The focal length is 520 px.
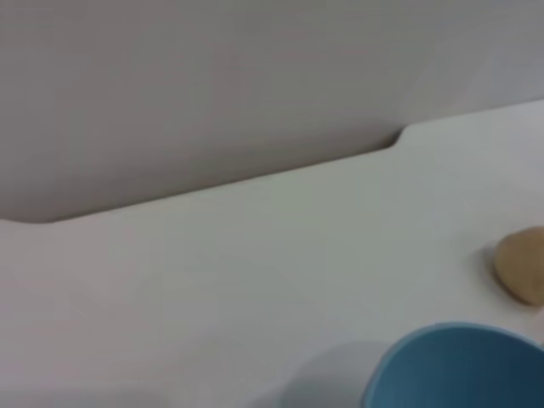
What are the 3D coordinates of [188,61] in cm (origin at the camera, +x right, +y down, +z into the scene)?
(-4.7, -8.7, 31.2)

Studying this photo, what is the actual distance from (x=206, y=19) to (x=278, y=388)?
0.208m

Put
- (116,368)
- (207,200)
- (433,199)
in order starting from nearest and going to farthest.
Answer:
(116,368) → (207,200) → (433,199)

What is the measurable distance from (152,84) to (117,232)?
0.304 feet

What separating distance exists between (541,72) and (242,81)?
421 mm

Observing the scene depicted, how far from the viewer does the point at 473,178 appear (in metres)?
0.483

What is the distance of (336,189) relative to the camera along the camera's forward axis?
41.3 centimetres

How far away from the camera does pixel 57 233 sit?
0.307 m

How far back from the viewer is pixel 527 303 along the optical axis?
0.376 meters

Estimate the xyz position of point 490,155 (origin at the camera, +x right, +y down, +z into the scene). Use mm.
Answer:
(225, -51, 523)

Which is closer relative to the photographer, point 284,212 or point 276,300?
point 276,300

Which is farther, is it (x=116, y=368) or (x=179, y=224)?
(x=179, y=224)

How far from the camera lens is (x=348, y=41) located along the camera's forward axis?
376 mm

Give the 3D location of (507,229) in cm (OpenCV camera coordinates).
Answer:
(20.4, 2.0, 44.1)

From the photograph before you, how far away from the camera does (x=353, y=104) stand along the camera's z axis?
43.8cm

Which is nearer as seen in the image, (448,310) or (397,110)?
(448,310)

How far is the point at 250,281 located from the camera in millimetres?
322

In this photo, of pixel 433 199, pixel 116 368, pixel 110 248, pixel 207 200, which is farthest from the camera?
pixel 433 199

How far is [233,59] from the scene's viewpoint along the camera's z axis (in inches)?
12.99

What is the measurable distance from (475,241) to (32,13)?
13.62 inches

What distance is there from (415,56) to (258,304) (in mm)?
257

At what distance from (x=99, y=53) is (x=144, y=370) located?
16.7cm

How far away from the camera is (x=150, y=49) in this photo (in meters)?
0.292
